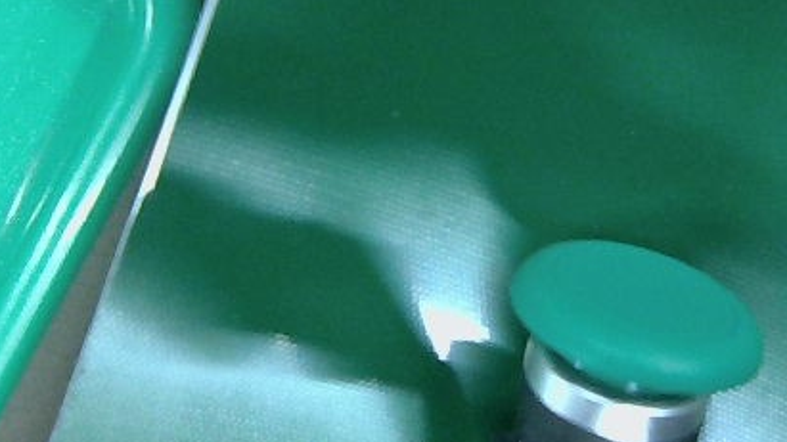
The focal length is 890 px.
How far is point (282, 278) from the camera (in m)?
0.142
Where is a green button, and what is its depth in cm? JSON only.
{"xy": [640, 322], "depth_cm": 13.0}
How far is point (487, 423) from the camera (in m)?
0.153
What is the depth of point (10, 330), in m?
0.186
